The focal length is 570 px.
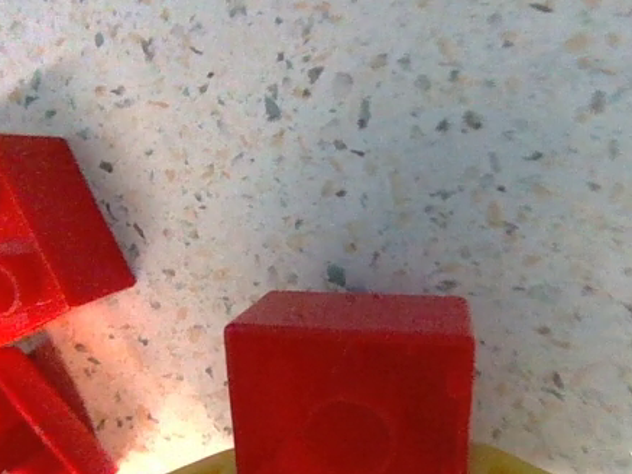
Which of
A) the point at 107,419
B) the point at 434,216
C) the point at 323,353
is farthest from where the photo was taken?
the point at 107,419

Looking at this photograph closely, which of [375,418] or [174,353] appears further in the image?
[174,353]

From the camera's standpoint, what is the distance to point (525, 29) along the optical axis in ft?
0.289

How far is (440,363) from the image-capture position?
7.2 cm

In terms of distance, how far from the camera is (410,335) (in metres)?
0.073

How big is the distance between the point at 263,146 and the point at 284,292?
1.03 inches

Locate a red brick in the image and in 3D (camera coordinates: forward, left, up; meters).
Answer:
(347, 455), at (0.076, -0.004, -0.030)

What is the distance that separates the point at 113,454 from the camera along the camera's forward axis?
4.69 inches

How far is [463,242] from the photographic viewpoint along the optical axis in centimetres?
9.5

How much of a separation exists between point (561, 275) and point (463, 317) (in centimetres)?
2.3

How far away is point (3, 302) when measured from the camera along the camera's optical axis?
94 mm

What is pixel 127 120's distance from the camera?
0.108 meters

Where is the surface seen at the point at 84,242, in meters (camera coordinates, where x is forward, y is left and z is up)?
(0.103, 0.041, -0.001)

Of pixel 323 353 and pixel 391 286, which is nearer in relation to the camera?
pixel 323 353

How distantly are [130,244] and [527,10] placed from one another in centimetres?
8.1

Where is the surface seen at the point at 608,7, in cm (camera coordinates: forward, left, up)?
(8.5, -4.4, 3.5)

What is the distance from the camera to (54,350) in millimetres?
119

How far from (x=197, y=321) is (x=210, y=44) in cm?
5.1
